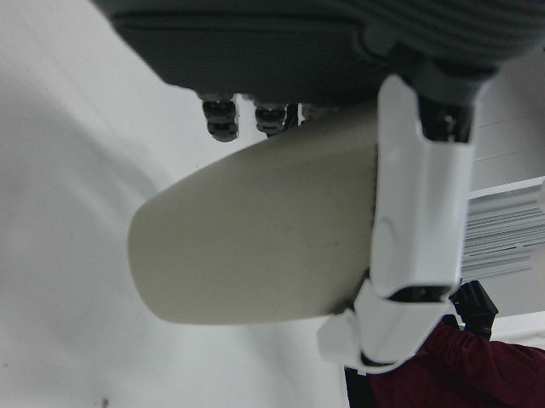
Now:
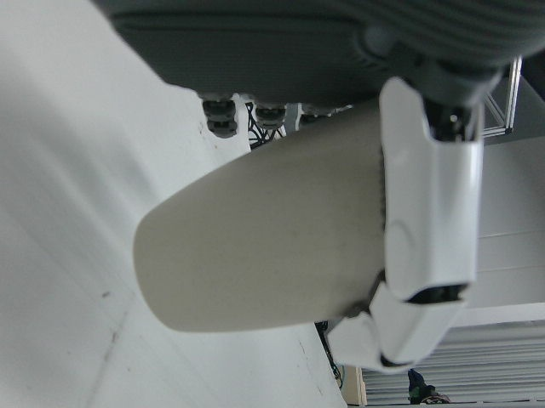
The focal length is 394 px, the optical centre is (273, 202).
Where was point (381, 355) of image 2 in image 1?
on the gripper
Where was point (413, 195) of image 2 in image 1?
moved
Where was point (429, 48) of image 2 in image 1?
on the gripper
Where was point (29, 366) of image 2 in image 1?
out of view
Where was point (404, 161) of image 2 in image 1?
moved
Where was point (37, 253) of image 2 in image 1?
out of view
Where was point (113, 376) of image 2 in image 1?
out of view
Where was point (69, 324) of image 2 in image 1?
out of view
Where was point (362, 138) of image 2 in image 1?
moved
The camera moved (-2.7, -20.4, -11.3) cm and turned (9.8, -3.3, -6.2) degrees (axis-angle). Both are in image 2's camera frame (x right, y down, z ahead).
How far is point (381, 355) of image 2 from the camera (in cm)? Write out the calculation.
Same point in image 1: it moves with the camera, so can't triangulate
Estimated depth: about 10.1 cm
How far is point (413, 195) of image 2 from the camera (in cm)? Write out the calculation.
Same point in image 1: it moved, so can't triangulate
Estimated depth: about 7.7 cm
